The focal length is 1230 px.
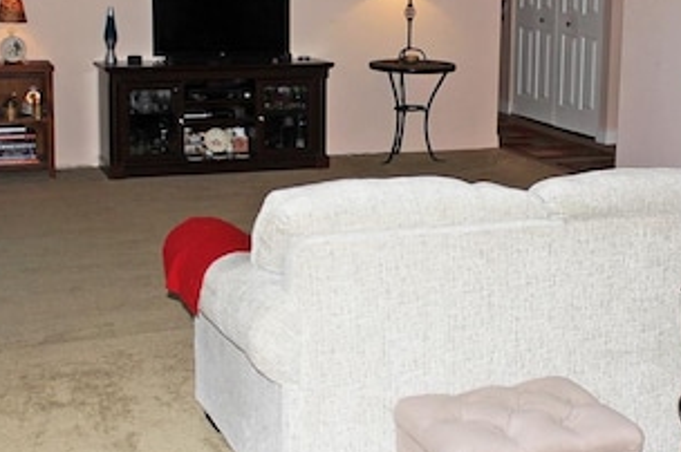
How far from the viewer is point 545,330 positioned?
3.32 meters

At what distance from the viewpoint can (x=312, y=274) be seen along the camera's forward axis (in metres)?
3.06

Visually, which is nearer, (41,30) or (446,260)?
(446,260)

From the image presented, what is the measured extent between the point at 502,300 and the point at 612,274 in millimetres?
338

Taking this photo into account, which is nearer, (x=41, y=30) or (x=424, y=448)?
(x=424, y=448)

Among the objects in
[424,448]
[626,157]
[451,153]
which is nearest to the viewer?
[424,448]

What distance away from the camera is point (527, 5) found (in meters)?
10.5

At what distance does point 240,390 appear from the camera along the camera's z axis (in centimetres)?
351

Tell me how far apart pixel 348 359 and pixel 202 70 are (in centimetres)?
506

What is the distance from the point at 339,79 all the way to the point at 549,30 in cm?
242

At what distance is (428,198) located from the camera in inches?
126

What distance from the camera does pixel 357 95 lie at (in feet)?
28.8

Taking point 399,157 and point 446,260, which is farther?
point 399,157

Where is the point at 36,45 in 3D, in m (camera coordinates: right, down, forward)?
(-1.95, -1.17, 8.02)

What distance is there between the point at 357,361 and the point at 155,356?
1.64m

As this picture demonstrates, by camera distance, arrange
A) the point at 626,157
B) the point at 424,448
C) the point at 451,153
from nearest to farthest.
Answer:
the point at 424,448, the point at 626,157, the point at 451,153

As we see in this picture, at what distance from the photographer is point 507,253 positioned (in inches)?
127

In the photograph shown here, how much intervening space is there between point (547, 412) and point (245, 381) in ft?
2.84

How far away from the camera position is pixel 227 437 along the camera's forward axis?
3.74 meters

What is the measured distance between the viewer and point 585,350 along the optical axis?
339 cm

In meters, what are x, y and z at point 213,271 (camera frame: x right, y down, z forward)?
(-0.36, 0.13, 3.55)

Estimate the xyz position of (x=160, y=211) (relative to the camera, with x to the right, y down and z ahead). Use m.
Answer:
(-1.01, -0.09, 6.98)

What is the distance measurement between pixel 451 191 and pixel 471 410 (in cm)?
57
